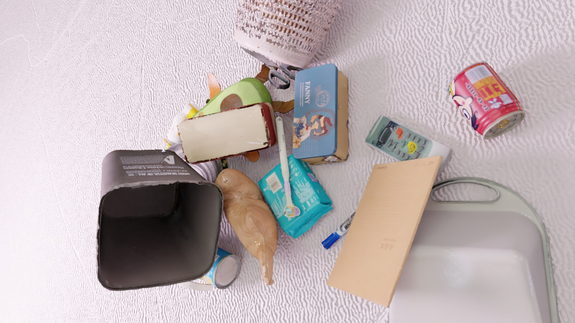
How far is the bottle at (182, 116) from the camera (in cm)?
92.5
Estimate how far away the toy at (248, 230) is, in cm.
72.7
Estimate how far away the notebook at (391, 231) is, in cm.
58.9
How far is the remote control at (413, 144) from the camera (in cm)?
65.6
